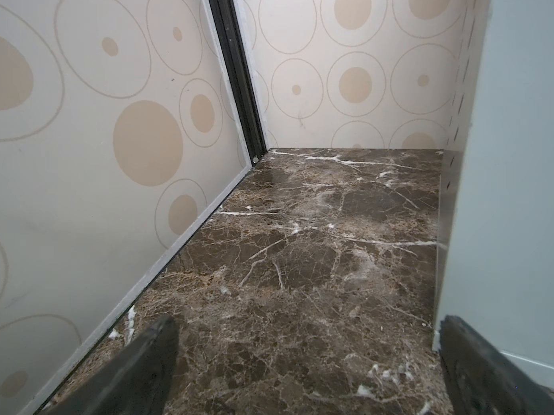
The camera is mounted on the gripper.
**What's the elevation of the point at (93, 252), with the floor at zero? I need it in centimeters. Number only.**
3.2

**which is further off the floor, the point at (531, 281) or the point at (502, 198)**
point at (502, 198)

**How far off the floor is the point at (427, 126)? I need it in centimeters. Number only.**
2.0

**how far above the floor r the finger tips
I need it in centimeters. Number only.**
11.7

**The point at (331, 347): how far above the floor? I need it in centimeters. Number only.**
0.0

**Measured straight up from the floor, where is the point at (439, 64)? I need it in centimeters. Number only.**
11.6

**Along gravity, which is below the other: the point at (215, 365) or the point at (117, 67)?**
point at (215, 365)

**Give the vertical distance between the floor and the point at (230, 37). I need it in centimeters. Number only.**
19.4

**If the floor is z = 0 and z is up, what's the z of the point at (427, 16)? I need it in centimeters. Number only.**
18.1

